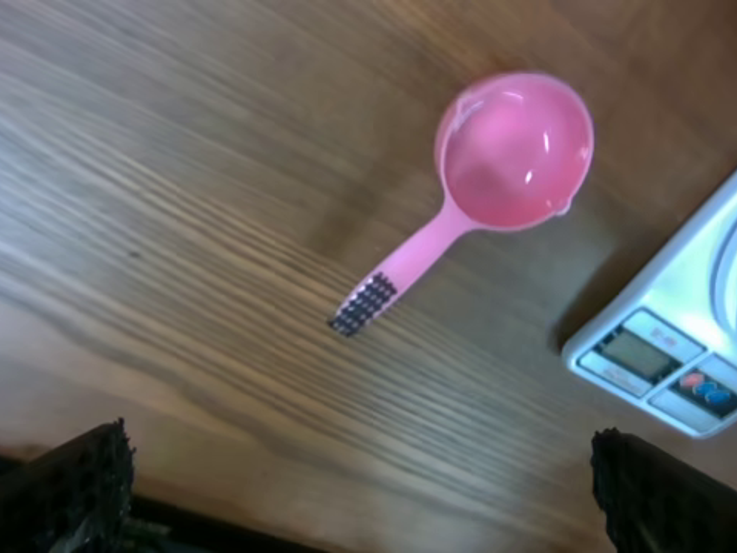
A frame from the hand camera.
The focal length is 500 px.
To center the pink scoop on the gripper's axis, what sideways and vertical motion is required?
73 mm to the right / 24 mm up.

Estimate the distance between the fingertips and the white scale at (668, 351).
About 290 mm.

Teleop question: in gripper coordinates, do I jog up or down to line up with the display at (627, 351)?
Down.

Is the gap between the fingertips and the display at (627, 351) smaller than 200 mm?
Nope.

